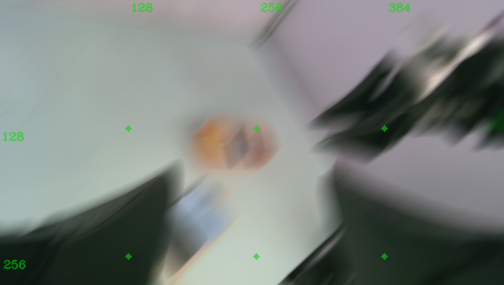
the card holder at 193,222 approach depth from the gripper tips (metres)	0.10
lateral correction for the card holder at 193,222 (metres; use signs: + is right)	-0.11
